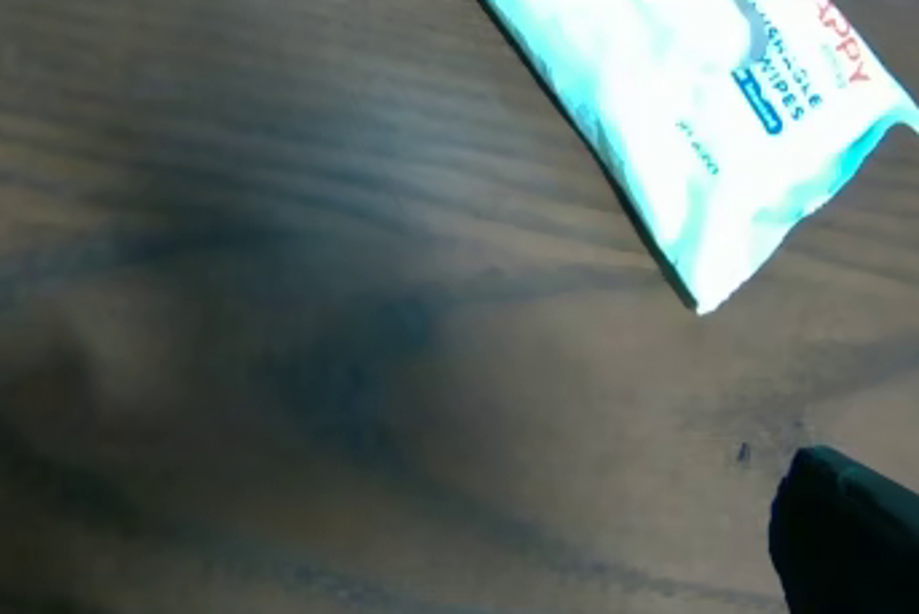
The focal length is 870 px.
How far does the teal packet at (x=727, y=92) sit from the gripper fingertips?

~15.2 cm

